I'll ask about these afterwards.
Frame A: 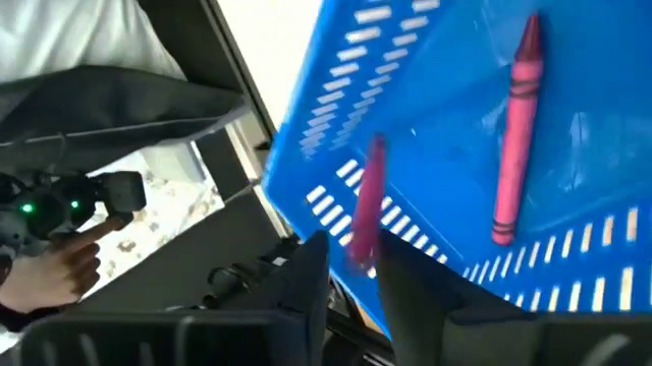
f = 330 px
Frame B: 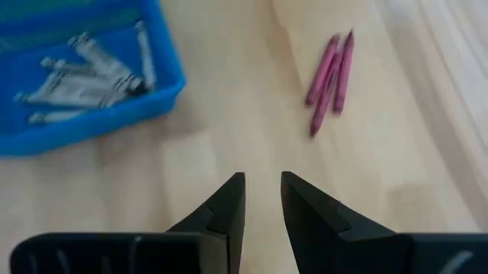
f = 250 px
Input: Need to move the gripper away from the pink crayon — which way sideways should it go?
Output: Left
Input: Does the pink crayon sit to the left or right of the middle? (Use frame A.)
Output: Right
